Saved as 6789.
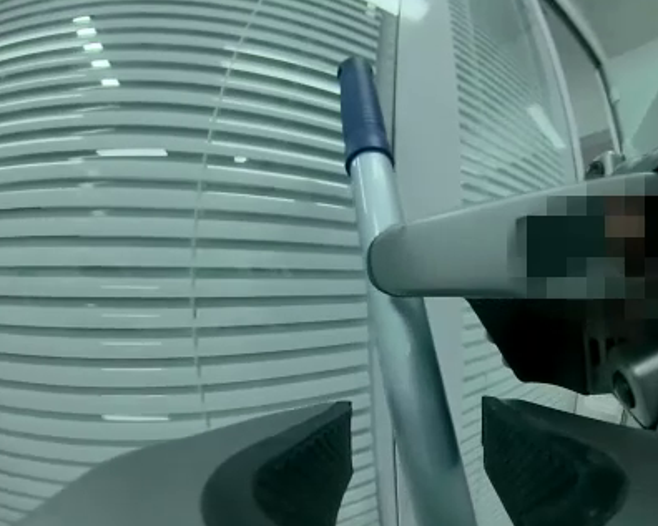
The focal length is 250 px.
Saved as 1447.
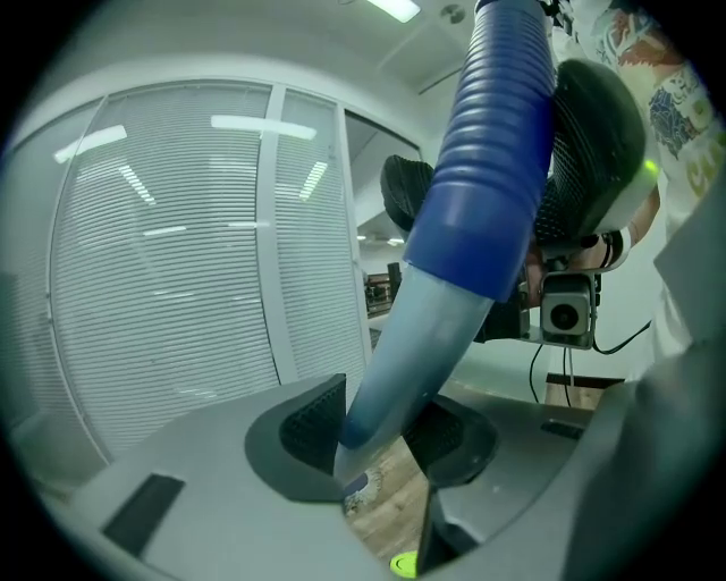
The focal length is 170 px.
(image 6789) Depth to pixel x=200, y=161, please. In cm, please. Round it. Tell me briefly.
Approximately 20 centimeters.
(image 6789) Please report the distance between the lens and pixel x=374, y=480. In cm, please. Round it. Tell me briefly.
It's roughly 21 centimeters from the lens.
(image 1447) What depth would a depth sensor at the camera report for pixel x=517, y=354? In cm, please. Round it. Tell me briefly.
Estimated at 119 centimeters.
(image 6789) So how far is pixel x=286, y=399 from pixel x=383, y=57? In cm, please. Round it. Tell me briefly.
The distance is about 37 centimeters.
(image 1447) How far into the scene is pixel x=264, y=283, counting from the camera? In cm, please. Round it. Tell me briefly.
Close to 74 centimeters.
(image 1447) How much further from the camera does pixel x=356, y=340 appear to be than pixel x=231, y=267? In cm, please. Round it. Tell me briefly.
Something like 38 centimeters.
